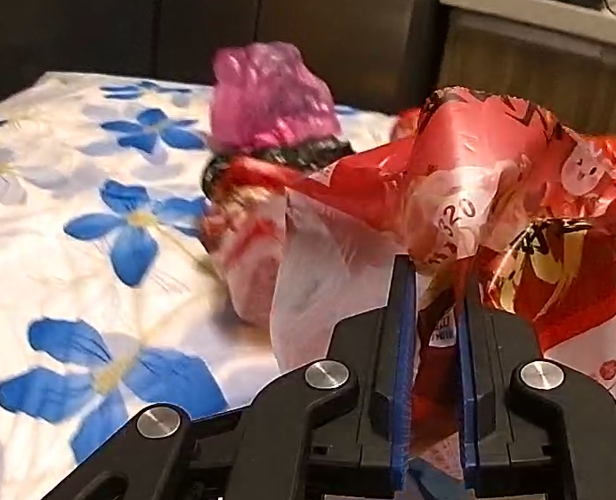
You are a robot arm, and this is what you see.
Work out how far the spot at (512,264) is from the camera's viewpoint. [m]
0.125 m

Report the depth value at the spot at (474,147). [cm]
12.9 cm

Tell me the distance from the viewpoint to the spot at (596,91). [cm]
89.8 cm

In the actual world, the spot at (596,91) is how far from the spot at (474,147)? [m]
0.960 m

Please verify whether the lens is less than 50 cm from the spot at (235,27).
no

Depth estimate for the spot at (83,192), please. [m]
0.341 m

